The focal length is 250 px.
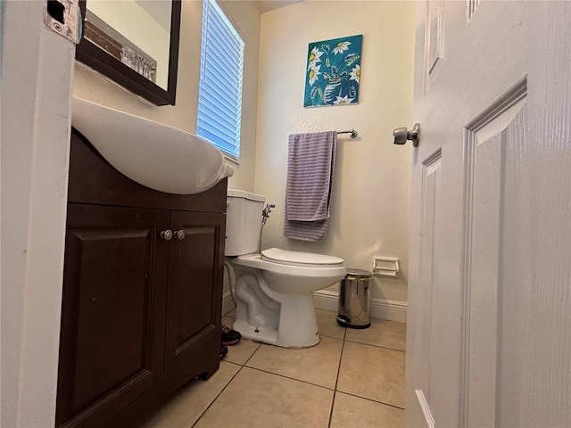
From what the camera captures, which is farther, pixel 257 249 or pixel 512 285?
pixel 257 249

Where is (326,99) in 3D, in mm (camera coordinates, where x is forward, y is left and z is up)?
(1748, -295, 815)

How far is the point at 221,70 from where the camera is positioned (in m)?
1.52

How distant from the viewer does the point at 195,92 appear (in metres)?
1.29

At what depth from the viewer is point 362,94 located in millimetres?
1681

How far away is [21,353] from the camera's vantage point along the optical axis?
9.3 inches

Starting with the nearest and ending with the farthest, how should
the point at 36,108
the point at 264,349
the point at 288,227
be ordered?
the point at 36,108, the point at 264,349, the point at 288,227

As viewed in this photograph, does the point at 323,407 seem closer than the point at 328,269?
Yes

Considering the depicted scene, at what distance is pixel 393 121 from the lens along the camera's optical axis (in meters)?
1.62

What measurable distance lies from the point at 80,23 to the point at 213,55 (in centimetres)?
138

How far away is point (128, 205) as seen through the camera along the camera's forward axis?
1.97ft

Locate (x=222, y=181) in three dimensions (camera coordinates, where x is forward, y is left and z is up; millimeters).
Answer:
(973, 249, 129)

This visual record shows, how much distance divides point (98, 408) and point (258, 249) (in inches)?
37.6

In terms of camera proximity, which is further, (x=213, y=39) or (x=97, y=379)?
(x=213, y=39)

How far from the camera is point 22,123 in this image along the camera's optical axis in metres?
0.23

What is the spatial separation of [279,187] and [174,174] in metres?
1.26

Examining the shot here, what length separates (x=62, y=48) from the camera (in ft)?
0.84

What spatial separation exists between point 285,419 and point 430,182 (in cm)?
81

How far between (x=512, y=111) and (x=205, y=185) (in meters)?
0.69

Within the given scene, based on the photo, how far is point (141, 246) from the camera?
64 centimetres

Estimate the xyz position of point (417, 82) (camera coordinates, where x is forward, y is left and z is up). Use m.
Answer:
(0.69, -0.37, 0.37)

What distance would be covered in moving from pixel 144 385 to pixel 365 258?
1.36m

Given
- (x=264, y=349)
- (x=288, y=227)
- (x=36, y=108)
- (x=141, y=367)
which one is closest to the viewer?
(x=36, y=108)
